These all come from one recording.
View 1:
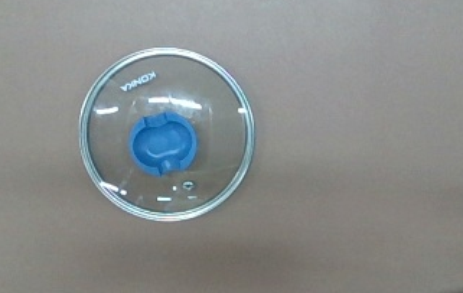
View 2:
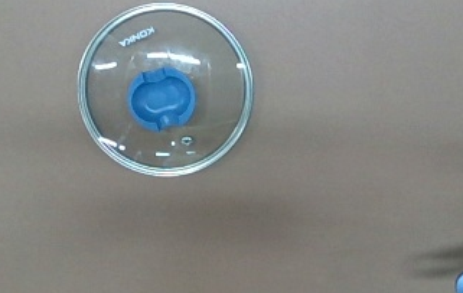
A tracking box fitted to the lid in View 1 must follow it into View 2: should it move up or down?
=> up
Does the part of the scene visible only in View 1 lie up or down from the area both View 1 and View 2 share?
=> up
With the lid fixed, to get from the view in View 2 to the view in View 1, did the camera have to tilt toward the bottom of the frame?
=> no
